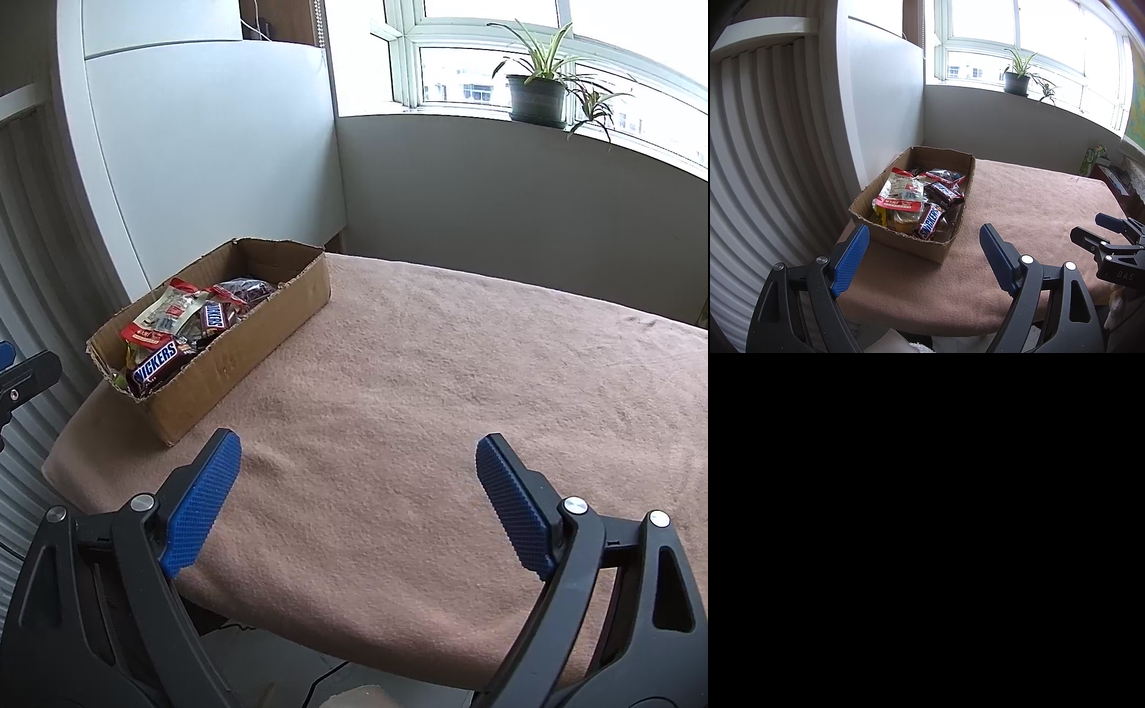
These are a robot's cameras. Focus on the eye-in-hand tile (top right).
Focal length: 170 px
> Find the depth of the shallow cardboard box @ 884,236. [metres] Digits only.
0.226
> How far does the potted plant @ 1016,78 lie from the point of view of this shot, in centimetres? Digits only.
63.3
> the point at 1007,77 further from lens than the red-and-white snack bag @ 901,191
yep
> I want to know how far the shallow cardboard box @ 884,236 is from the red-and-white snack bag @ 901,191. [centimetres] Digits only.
8.9
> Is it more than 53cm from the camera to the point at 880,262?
nope
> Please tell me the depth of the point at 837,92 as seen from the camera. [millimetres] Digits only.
215
